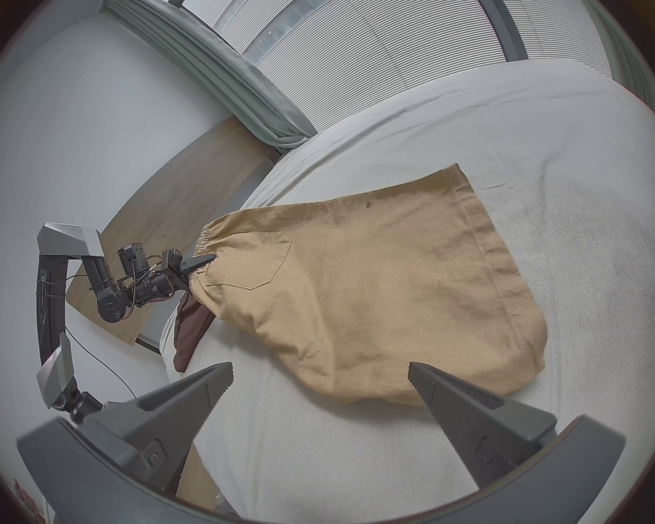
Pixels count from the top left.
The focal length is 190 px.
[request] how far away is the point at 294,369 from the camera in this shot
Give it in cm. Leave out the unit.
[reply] 17
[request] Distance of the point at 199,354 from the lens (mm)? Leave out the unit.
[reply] 345
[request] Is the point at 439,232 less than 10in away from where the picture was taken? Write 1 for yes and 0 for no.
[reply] 1
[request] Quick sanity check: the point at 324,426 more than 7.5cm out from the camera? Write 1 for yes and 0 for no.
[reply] 1
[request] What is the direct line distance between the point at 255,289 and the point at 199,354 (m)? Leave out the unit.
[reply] 0.27
